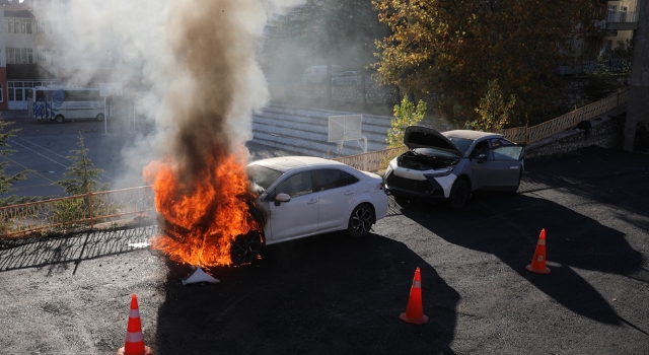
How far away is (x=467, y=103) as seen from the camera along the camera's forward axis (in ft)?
79.9

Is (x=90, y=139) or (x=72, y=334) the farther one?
(x=90, y=139)

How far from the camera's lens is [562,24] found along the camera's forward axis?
23.2m

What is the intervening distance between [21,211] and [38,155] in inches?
820

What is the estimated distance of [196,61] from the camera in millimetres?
10391

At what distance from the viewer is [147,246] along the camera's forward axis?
10.4m

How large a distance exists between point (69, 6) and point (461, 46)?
570 inches

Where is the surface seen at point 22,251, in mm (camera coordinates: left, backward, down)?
(5115, -10094, 1246)

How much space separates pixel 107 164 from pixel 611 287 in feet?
77.8

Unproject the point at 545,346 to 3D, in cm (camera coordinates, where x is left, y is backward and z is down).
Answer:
(-262, -706, 200)

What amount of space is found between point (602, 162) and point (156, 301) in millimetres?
17732

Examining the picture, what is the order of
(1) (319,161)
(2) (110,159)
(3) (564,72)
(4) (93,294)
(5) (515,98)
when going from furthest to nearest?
(3) (564,72) > (2) (110,159) > (5) (515,98) > (1) (319,161) > (4) (93,294)

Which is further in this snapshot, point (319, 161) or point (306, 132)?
point (306, 132)

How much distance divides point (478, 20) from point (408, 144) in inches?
449

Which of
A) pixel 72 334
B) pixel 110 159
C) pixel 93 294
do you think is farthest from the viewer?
pixel 110 159

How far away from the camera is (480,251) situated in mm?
10648

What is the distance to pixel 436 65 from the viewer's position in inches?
951

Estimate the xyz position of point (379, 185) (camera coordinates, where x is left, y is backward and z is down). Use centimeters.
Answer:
(-104, -1125, 14)

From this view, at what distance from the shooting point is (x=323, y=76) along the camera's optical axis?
48.6 metres

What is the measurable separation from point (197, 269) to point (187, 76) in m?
3.63

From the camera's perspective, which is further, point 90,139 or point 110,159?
point 90,139

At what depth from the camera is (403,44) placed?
954 inches

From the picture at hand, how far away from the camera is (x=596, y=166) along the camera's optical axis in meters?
19.9
